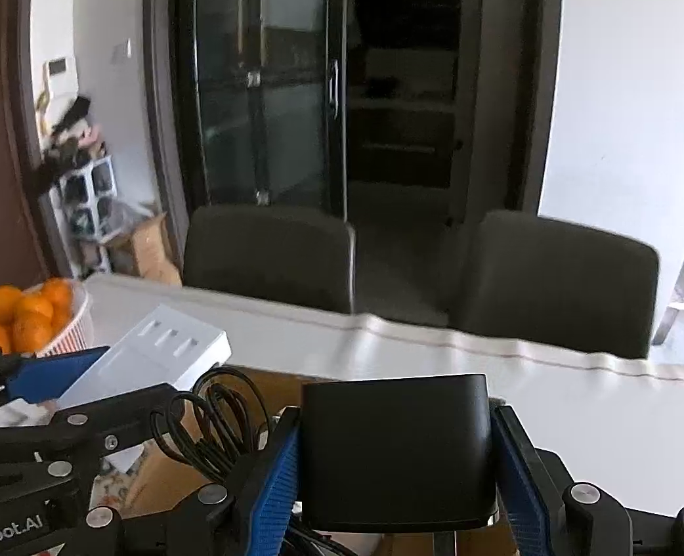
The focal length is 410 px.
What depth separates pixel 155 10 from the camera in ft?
4.240

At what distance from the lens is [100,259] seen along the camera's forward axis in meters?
1.752

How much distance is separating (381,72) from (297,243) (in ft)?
9.189

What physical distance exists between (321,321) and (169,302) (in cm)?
29.0

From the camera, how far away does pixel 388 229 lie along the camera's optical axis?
8.456 ft

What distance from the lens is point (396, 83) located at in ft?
9.677

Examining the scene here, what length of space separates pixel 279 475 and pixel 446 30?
3.284 metres

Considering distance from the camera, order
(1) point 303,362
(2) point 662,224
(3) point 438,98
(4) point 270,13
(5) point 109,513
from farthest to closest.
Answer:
(3) point 438,98, (4) point 270,13, (2) point 662,224, (1) point 303,362, (5) point 109,513

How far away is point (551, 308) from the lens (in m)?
0.651

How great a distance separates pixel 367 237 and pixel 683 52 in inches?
77.72

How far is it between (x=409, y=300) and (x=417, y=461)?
1.798 m

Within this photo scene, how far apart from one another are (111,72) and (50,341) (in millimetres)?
1602

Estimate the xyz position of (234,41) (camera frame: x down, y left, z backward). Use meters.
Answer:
(-0.934, 0.451, -1.371)

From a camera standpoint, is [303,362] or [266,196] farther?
[266,196]

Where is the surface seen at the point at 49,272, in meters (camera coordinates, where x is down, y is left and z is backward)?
(-0.066, 1.569, -1.746)

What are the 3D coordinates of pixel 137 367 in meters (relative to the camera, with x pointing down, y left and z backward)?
(0.036, 0.088, -0.154)

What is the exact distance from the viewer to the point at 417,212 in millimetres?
2817

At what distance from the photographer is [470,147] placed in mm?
1418

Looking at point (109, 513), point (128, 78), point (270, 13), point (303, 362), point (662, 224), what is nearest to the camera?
point (109, 513)

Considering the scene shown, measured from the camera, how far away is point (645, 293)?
0.573 meters

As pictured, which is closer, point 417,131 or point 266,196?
point 266,196

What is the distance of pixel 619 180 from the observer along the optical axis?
3.467 feet
